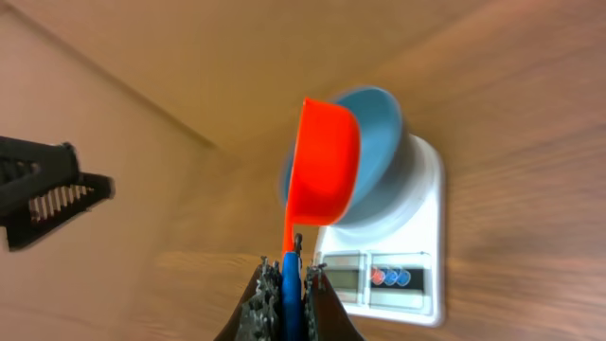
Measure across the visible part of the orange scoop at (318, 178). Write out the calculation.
True size ≈ 2.6 cm
Edges: (292, 175), (353, 184)
Size in pixels = √((353 − 292)² + (184 − 175)²) = 62 px
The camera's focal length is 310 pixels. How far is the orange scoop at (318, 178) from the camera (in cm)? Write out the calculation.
Distance = focal length × true size / size in pixels = 310 × 2.6 / 62 = 13.0 cm
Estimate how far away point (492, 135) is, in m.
0.322
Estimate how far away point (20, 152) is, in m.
0.145
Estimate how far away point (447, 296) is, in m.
0.275
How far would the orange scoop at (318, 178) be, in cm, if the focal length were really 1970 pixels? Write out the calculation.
Distance = focal length × true size / size in pixels = 1970 × 2.6 / 62 = 82.6 cm
